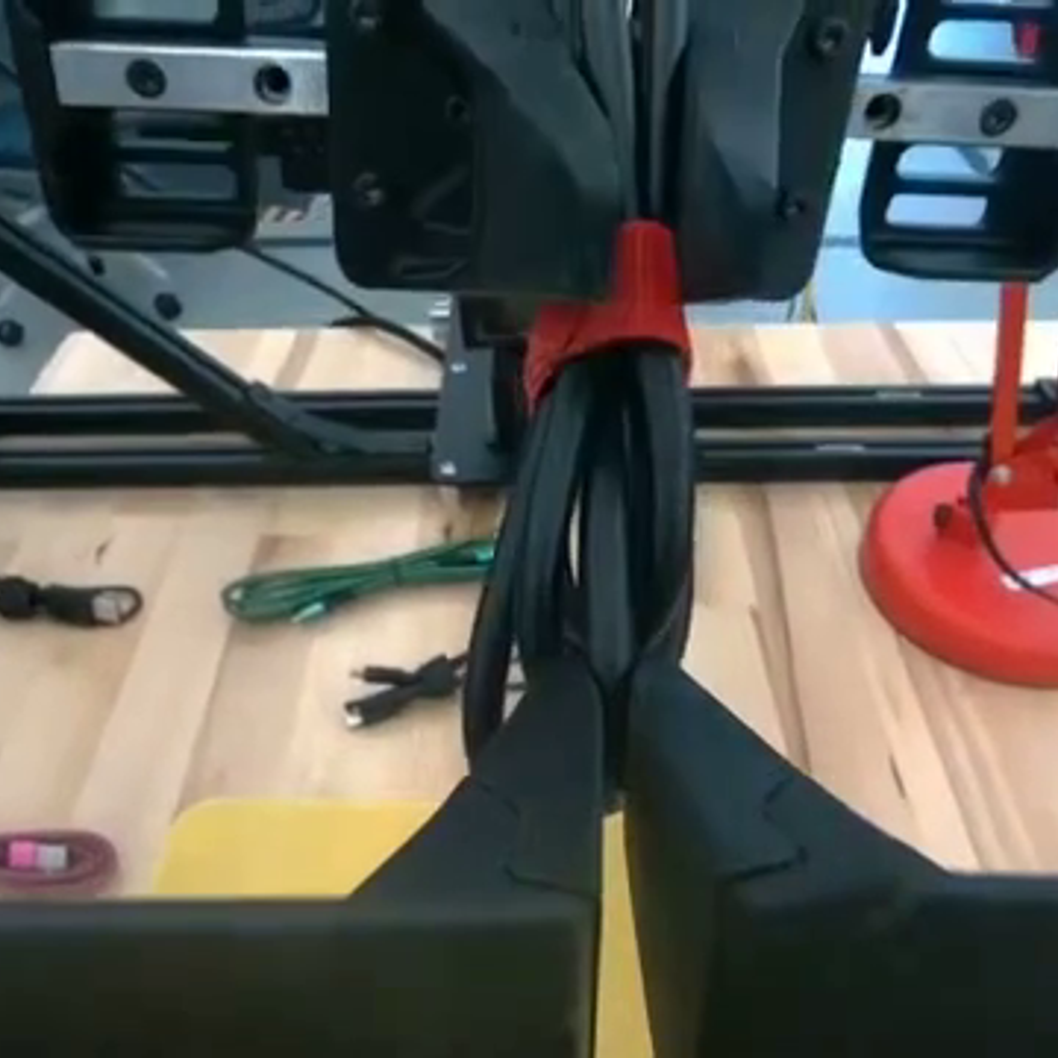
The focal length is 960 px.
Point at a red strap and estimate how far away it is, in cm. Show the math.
Location: (580, 327)
Edge pixels: (532, 325), (677, 289)
Span in pixels = sqrt((677 - 532)^2 + (325 - 289)^2) = 149 px
Physical span: about 1.9 cm
Depth = focal length * physical span / span in pixels = 960 * 1.9 / 149 = 12.2 cm
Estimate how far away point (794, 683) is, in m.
0.47
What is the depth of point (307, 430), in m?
0.57
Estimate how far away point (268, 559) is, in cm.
53.8
